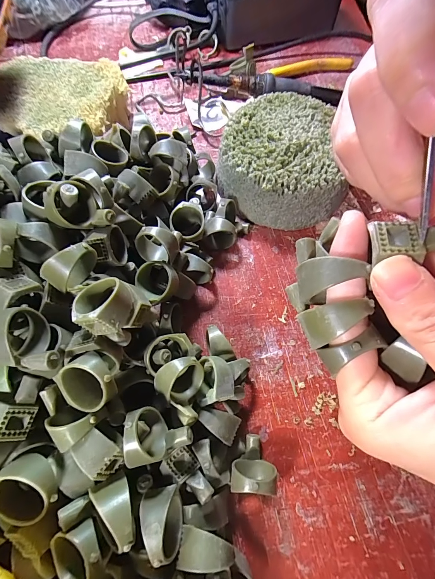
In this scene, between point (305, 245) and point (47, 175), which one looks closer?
point (305, 245)

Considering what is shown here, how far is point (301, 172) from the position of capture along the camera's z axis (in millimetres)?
203

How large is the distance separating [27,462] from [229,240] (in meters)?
0.178

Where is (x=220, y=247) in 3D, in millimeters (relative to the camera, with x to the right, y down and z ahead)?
(3, -34, 228)

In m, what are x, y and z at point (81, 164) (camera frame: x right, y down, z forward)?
(-0.084, -0.077, 0.178)

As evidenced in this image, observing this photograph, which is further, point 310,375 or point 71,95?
point 71,95

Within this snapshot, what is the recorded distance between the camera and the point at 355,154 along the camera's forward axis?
0.105m

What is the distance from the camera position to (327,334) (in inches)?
4.19

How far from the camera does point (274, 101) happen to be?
0.232 meters

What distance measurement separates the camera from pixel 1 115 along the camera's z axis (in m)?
0.229

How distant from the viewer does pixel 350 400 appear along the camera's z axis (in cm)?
10.7

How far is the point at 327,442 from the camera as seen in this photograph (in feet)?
0.575

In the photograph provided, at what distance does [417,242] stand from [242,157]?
14.7 centimetres

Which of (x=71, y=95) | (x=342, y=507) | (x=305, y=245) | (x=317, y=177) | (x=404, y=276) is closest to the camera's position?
(x=404, y=276)

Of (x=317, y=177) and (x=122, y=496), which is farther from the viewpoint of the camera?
(x=317, y=177)

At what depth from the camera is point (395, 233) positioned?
0.333 ft

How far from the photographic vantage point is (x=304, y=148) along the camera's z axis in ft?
0.692

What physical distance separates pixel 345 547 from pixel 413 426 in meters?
0.111

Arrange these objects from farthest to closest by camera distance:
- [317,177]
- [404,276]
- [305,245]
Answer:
[317,177], [305,245], [404,276]

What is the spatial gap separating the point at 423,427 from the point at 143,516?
0.117 metres

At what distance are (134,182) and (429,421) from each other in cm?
19.4

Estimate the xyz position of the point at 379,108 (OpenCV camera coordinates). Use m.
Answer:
(0.050, -0.056, 0.089)

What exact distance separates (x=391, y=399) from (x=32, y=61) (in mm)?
363
